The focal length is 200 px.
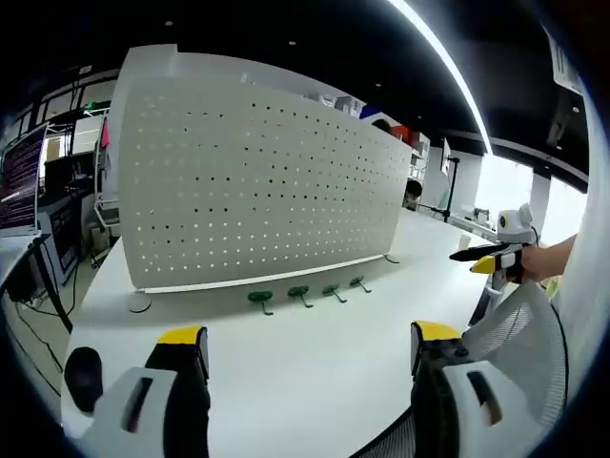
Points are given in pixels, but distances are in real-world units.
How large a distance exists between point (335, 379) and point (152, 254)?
0.342 meters

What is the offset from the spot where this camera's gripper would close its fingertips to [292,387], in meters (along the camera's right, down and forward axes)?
(-0.016, 0.138, 0.069)

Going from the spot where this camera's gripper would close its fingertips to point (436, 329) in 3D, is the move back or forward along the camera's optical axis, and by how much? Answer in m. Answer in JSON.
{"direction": "back", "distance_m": 0.041}

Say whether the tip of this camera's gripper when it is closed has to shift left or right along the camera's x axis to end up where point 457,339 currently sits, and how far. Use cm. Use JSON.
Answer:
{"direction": "right", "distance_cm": 7.7}

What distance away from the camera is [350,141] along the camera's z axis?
406 millimetres

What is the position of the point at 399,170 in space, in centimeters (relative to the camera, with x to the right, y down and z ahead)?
(27.5, -18.8, 53.7)

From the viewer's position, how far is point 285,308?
0.340m

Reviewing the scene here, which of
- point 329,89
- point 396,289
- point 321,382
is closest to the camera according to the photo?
point 321,382

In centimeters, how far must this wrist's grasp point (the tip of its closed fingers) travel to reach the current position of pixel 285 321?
21.2

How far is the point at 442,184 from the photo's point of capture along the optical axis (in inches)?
163.78

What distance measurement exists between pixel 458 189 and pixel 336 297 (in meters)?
5.496

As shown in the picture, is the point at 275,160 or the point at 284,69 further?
the point at 284,69

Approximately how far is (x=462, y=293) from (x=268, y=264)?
552mm

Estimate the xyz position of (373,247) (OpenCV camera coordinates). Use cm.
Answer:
(19.9, 4.3, 59.1)

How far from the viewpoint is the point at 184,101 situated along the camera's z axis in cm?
21.4

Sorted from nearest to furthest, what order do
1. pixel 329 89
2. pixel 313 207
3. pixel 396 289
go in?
pixel 313 207
pixel 396 289
pixel 329 89

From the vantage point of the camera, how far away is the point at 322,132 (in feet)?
1.190

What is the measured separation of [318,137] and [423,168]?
477.7 cm

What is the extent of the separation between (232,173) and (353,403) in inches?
14.75

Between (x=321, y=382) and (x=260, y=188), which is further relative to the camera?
(x=260, y=188)

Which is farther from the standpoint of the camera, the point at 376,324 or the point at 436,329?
the point at 376,324

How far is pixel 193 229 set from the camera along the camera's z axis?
0.983ft

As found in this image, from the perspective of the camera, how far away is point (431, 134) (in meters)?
4.080

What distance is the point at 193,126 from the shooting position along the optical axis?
24.0cm

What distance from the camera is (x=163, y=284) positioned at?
0.963 ft

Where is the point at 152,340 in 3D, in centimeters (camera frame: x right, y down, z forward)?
(-22.4, 15.4, 19.6)

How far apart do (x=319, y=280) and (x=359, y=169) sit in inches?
10.80
